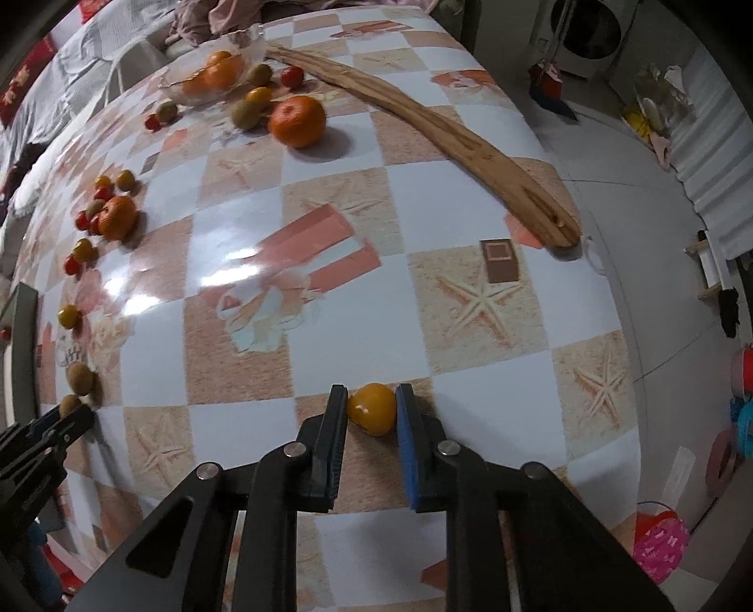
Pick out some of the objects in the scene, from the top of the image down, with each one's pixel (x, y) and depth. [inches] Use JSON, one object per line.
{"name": "small green-brown fruit", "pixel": [245, 115], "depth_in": 6.4}
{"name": "brown wooden stick", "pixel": [524, 197], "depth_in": 5.4}

